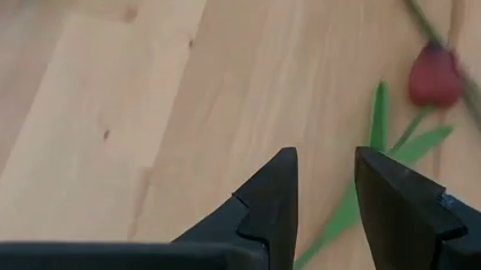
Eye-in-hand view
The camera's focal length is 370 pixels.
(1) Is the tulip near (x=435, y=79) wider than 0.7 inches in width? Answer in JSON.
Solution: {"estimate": true}
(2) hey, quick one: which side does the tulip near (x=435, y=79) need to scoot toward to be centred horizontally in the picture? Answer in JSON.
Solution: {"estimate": "left"}
